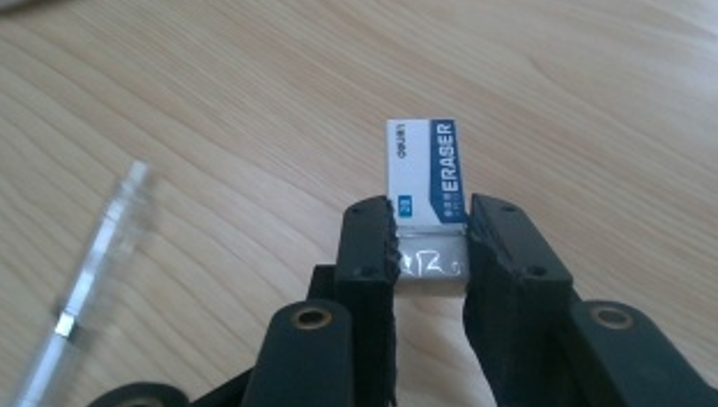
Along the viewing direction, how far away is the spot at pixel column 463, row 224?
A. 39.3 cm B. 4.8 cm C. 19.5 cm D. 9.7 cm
D.
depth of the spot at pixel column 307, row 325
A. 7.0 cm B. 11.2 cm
A.
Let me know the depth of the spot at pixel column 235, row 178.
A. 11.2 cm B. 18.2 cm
B.
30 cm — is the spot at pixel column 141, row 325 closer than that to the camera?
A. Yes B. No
A.
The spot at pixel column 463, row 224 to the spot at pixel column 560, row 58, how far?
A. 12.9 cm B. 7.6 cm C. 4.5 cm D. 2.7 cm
A.
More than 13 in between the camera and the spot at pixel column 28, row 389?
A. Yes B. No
B.
